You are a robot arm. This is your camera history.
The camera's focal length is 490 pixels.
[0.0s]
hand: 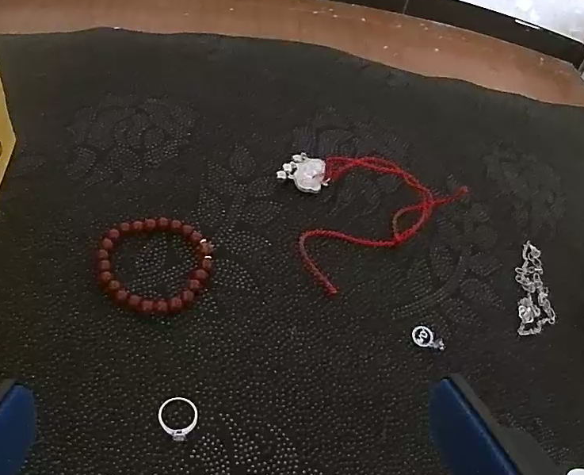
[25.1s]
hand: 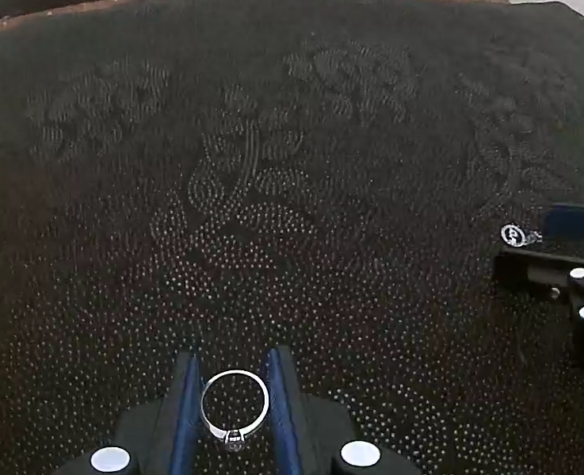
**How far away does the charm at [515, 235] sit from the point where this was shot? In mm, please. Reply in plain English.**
Estimated at 227 mm.

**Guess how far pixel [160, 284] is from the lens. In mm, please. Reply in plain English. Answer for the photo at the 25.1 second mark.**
Estimated at 188 mm.

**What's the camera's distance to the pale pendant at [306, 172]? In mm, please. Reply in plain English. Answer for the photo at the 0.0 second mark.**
It's about 324 mm away.

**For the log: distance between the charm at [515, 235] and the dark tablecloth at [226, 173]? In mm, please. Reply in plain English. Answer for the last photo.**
They're about 147 mm apart.

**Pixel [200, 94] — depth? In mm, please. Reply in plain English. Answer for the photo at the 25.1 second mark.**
Close to 270 mm.

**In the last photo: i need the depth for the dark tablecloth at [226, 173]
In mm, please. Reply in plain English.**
231 mm from the camera.

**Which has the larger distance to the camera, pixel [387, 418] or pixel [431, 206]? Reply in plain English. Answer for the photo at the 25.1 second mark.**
Pixel [431, 206] is deeper.

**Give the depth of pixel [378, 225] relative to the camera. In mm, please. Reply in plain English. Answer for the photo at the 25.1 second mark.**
Its depth is about 220 mm.

